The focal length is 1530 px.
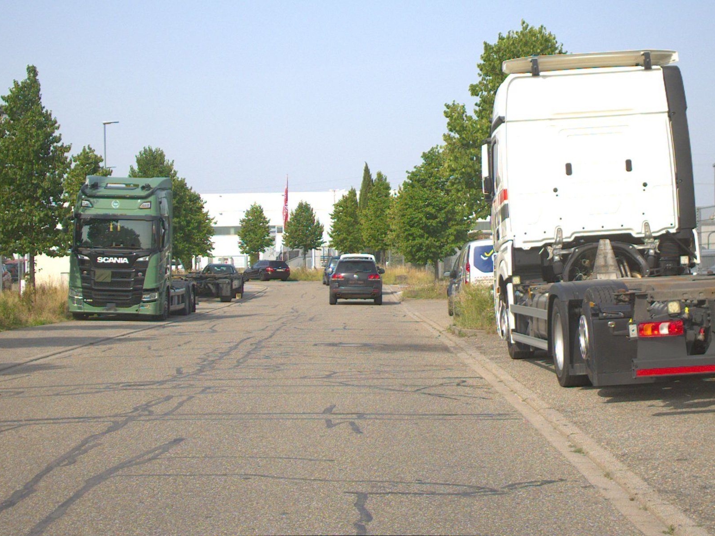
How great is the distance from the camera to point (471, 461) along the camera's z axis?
10.8 metres

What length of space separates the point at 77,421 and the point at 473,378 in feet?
18.8

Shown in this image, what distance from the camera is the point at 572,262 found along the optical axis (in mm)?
19708

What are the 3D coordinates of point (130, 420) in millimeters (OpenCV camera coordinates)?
(-2007, 1342, 13515)

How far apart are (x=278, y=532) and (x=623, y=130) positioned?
41.6 feet

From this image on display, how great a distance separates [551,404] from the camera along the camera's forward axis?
14.5 m

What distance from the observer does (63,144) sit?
39.6 meters

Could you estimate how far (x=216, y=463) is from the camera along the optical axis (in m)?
10.7

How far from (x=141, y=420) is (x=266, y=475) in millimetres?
3797

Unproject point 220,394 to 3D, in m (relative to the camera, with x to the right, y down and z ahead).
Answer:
(-1.42, 1.30, 15.83)

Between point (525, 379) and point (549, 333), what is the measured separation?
79cm

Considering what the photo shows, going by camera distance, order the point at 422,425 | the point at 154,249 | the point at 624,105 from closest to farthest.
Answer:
the point at 422,425 < the point at 624,105 < the point at 154,249

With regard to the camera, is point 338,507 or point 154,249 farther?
point 154,249

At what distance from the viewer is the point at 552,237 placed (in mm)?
19651

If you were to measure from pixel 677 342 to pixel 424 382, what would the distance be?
5192 mm

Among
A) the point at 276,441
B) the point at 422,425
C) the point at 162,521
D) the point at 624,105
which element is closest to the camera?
the point at 162,521

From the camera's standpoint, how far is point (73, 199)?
3971 centimetres

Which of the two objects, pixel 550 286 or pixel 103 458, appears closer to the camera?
pixel 103 458

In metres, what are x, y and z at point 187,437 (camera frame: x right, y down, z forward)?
(-1.35, 1.34, 12.18)

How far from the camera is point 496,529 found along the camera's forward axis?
8.21 metres

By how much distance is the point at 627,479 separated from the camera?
9821 millimetres

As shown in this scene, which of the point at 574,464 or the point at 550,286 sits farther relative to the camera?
the point at 550,286

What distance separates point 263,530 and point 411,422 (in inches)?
206
